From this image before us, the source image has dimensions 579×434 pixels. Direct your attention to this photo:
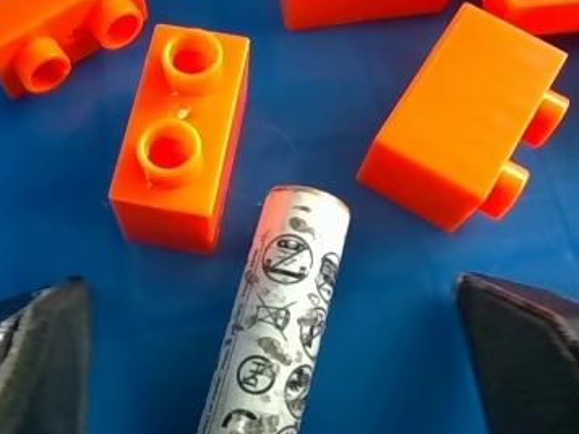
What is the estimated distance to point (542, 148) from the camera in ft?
0.41

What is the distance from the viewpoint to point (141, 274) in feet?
0.36

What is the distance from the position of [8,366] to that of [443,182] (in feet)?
0.23

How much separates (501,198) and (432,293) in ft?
0.06

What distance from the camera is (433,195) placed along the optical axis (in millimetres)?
108

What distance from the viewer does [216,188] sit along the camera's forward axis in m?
0.10

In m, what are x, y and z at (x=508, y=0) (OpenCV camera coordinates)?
(0.038, -0.038, 0.119)

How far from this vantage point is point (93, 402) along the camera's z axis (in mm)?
101

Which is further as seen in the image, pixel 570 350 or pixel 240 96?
pixel 240 96

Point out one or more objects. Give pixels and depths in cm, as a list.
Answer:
- silver battery (273, 345): 9.1 cm

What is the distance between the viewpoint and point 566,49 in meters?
0.13

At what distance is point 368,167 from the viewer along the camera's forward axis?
112 millimetres

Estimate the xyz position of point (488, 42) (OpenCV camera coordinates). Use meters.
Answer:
(0.033, -0.029, 0.112)

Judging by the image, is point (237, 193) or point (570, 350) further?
point (237, 193)

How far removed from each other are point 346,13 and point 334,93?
16mm

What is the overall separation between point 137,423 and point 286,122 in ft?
0.20

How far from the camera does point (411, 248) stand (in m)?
0.12
